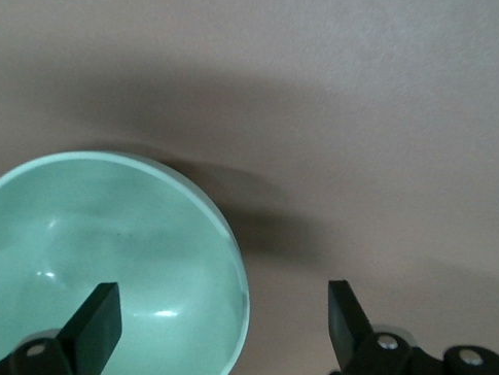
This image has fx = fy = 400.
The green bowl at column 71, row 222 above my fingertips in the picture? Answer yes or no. Yes
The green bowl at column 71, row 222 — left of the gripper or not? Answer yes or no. Yes
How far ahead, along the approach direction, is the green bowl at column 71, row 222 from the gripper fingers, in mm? 53
